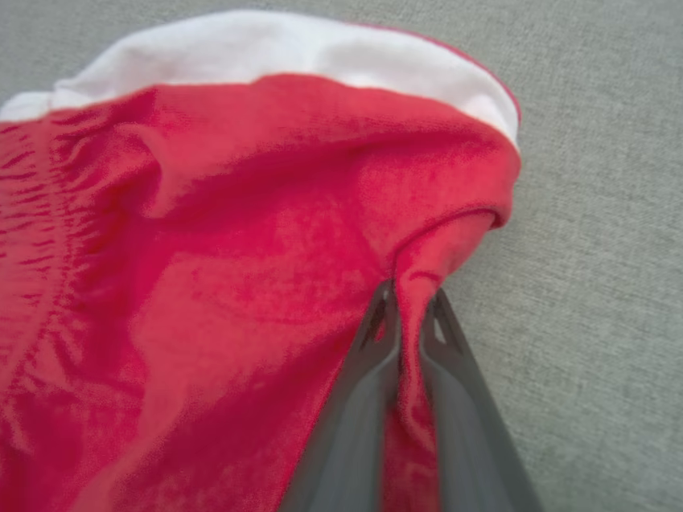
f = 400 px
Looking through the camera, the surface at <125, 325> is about 13.5 centimeters away.
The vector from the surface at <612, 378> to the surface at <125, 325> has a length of 14.8 centimeters.
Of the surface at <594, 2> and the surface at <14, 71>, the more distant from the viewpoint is the surface at <14, 71>.
